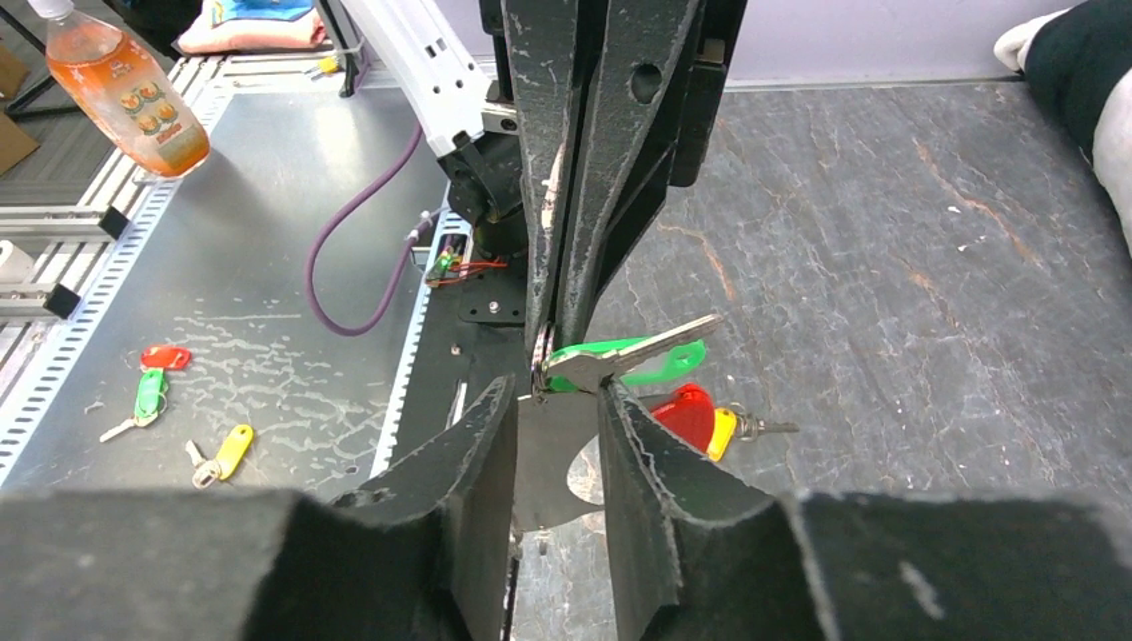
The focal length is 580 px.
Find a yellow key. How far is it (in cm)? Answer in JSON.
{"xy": [230, 454], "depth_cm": 48.8}
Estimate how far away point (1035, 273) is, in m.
0.504
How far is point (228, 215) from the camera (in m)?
0.648
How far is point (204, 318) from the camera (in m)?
0.574
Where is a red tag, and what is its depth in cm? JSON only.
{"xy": [163, 357], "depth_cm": 54.9}
